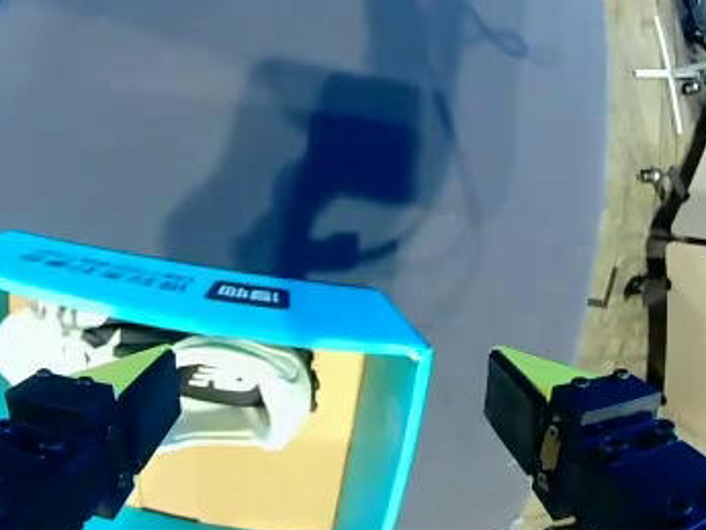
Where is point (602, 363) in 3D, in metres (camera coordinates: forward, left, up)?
(1.385, -0.913, -0.398)

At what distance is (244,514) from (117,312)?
12.01 inches

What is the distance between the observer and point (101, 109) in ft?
1.049

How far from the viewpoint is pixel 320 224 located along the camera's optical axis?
366mm

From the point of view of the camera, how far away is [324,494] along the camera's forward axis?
16.08 inches

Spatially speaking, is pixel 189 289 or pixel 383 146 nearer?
pixel 189 289

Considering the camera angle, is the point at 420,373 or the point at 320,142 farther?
the point at 320,142

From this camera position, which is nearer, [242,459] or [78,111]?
[78,111]

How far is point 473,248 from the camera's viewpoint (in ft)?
1.280

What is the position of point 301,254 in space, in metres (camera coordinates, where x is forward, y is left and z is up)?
(0.368, 0.044, 0.008)

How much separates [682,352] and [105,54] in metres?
1.753

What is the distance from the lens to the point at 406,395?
26.1 centimetres

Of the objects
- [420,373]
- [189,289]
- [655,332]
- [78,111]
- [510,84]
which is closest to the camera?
[420,373]

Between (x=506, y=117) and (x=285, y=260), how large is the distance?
0.243m

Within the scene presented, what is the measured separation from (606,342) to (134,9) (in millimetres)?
1638

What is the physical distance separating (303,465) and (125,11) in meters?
0.467

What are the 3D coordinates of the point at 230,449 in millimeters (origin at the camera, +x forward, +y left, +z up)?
(385, 116, -184)

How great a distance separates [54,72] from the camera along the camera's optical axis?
30.5 centimetres

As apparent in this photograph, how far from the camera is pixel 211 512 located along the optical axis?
396mm

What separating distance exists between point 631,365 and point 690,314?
14.03 inches

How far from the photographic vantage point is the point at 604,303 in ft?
4.395

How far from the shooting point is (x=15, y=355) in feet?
0.915

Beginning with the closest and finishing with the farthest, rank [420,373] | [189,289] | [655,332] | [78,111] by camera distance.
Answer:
[420,373] → [189,289] → [78,111] → [655,332]
